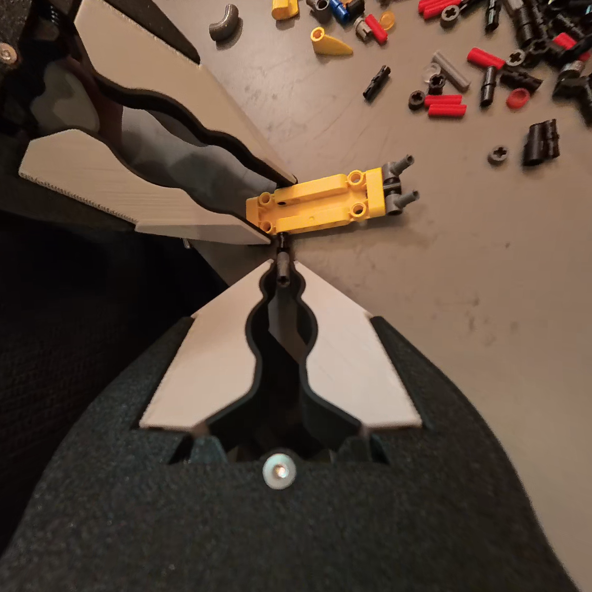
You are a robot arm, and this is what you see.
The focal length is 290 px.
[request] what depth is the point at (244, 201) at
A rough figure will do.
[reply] It's 17 cm away.
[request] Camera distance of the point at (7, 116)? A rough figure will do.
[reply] Roughly 9 cm.
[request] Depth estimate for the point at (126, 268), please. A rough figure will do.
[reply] That's 19 cm.
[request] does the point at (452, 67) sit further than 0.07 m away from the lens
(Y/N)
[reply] Y
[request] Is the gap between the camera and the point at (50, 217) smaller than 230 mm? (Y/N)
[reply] Y
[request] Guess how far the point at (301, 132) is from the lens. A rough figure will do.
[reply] Looks like 16 cm.
